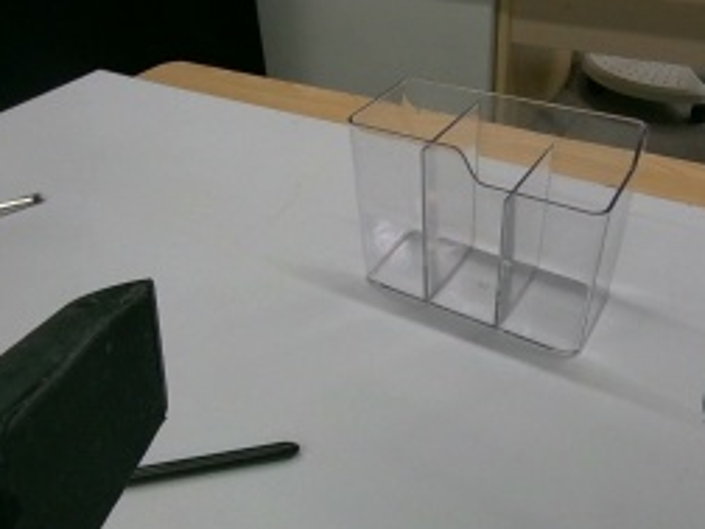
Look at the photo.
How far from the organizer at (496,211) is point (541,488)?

Roughly 11.8 cm in a straight line.

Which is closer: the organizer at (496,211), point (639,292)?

The organizer at (496,211), it seems.

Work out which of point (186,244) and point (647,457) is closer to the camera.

Point (647,457) is the nearer one.

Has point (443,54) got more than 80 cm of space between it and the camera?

yes

